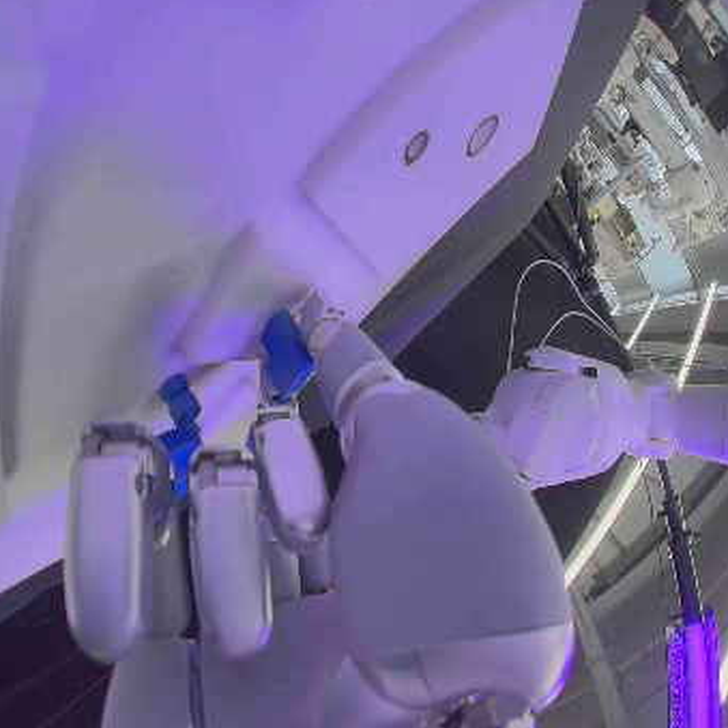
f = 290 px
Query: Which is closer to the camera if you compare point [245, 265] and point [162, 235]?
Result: Point [162, 235].
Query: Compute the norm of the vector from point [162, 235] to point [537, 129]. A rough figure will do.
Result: 25 centimetres.
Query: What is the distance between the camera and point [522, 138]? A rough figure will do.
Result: 17 centimetres.
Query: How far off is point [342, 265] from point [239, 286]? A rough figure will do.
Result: 6 centimetres.
